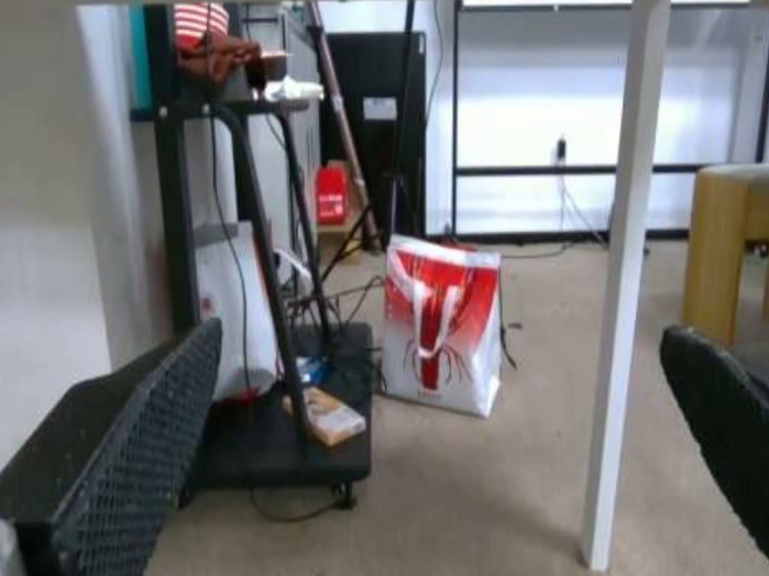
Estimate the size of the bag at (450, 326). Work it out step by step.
True size ≈ 29.3 cm
Edge pixels: (385, 324), (499, 328)
Size in the image = √((499 - 385)² + (328 - 324)²) = 114 px
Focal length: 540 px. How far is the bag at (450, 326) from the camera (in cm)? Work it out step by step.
Distance from the camera = focal length · true size / size in the image = 540 · 29.3 / 114 = 138.8 cm
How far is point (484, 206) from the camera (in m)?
3.016
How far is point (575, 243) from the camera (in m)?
3.054
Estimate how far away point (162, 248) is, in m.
1.109
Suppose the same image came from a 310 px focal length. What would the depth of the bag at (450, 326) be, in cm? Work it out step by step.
Distance from the camera = focal length · true size / size in the image = 310 · 29.3 / 114 = 79.7 cm
